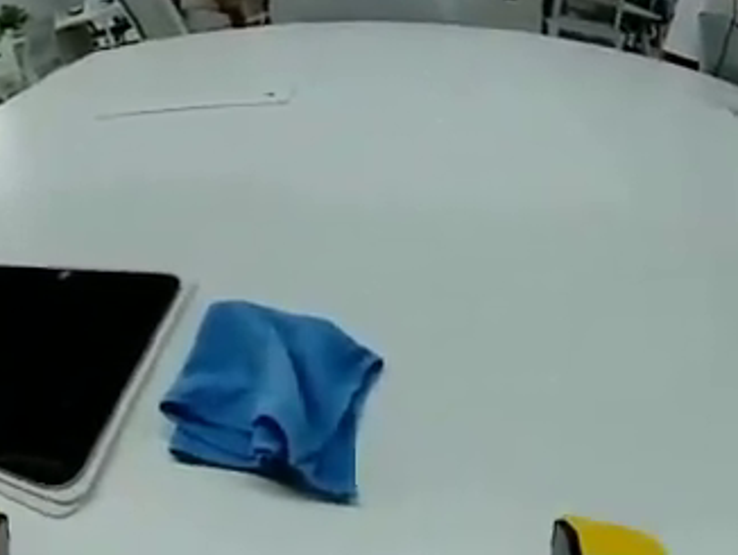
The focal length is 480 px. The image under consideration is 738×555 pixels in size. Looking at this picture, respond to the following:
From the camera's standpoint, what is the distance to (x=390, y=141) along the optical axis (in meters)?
0.44

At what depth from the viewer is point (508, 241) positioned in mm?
318

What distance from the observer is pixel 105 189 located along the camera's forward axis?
380mm

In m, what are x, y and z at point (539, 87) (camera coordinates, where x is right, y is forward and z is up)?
(0.262, 0.631, 0.274)

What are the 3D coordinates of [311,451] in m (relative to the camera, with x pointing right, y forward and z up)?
(-0.022, 0.184, -0.071)

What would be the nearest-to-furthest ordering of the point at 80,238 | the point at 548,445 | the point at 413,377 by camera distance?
the point at 548,445, the point at 413,377, the point at 80,238

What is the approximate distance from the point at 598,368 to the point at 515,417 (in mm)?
63

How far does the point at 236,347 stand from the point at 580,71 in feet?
2.70

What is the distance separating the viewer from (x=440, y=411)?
21.2 cm

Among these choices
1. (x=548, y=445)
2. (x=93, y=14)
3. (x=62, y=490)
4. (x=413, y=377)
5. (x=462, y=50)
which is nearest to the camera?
(x=62, y=490)

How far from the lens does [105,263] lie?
0.952 ft

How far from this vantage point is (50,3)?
11.622 ft

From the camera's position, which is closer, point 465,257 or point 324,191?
point 465,257

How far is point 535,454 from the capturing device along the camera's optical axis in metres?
0.20

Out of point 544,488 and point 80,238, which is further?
point 80,238

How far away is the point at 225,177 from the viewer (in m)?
0.39

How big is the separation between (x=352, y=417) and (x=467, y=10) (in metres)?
2.34

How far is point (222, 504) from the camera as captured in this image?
0.17 metres

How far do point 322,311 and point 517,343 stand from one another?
108 millimetres

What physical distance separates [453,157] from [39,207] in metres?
0.38

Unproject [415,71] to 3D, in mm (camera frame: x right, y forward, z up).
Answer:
(80, 653, 299)

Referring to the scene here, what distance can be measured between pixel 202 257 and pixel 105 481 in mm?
163

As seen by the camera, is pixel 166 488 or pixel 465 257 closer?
pixel 166 488
